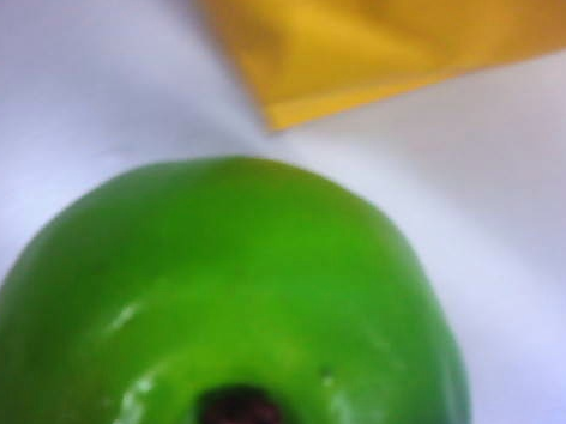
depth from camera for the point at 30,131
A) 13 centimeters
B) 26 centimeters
A
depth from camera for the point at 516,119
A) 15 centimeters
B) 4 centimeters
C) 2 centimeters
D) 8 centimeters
A
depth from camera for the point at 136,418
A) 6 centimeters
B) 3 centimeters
A
